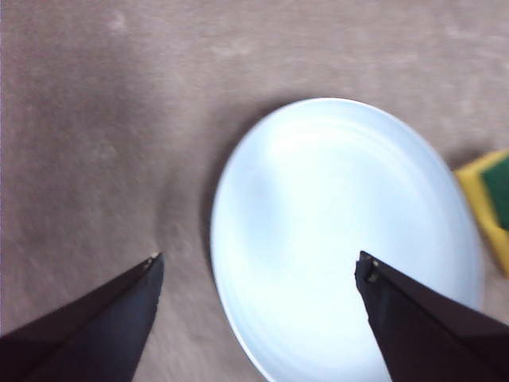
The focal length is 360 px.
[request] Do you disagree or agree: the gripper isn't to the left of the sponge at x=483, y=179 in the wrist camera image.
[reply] Disagree
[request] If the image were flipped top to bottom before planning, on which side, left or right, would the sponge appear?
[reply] Right
